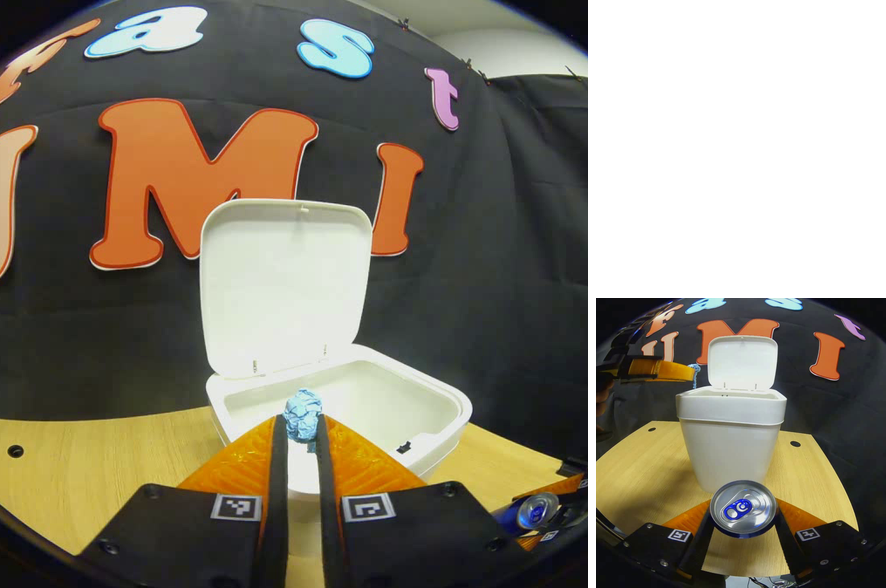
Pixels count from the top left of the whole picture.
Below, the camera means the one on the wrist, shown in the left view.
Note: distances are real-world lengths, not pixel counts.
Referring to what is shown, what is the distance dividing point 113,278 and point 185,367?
0.787 feet

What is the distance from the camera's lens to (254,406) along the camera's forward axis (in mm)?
285

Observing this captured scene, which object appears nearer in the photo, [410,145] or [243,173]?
[243,173]

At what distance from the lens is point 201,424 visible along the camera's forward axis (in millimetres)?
530

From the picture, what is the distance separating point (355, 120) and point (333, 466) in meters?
0.622

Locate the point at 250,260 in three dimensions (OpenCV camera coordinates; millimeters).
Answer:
(-40, -35, 255)

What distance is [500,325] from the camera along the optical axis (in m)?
0.559

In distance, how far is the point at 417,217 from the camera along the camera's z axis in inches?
24.28

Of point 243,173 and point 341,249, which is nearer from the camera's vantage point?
point 341,249

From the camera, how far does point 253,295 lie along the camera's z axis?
10.57 inches

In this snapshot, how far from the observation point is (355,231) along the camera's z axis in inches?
11.56

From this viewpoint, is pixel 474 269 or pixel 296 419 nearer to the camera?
pixel 296 419

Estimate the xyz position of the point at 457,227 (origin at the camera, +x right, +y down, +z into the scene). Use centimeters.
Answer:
(44.6, -20.8, 65.7)

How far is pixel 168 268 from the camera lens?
16.38 inches

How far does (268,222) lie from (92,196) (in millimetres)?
292

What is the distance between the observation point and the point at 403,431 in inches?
10.96

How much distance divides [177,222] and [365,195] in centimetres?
37.3
